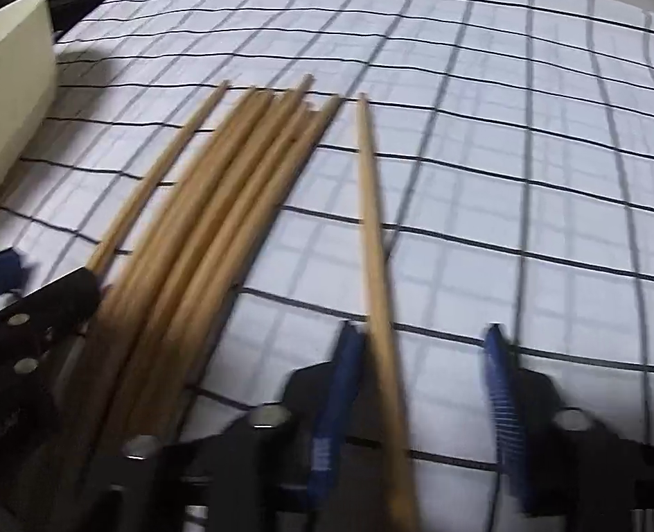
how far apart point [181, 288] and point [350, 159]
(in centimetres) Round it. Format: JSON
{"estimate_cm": 9}
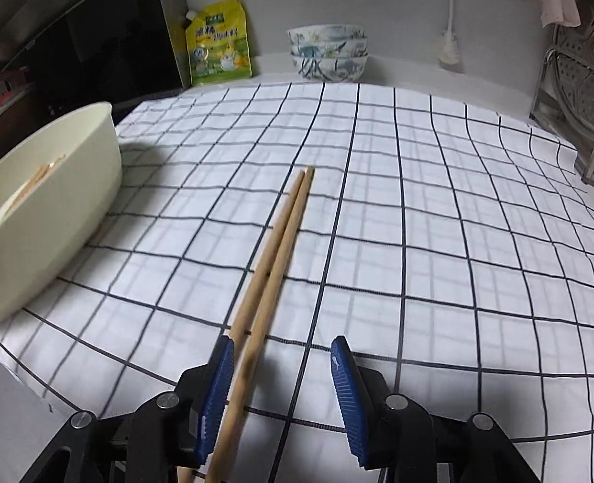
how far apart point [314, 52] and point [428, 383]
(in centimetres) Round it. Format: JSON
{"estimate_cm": 40}
